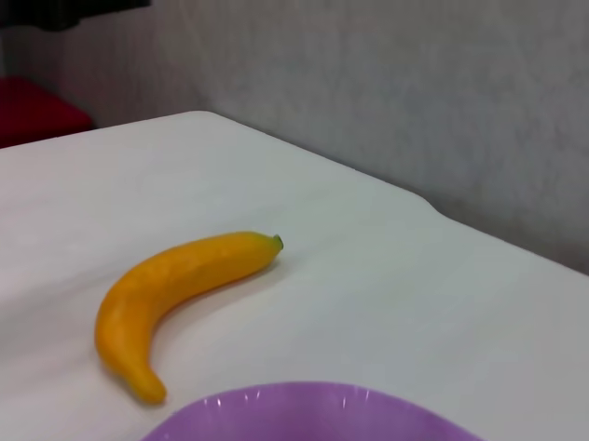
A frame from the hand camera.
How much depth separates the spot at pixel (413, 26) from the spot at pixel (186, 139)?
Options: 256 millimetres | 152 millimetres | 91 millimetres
152 millimetres

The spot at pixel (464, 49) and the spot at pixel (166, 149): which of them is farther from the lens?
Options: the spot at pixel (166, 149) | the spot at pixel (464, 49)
the spot at pixel (166, 149)

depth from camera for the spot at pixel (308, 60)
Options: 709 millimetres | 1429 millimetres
709 millimetres

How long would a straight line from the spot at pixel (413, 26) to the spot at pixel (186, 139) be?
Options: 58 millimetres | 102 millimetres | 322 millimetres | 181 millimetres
322 millimetres

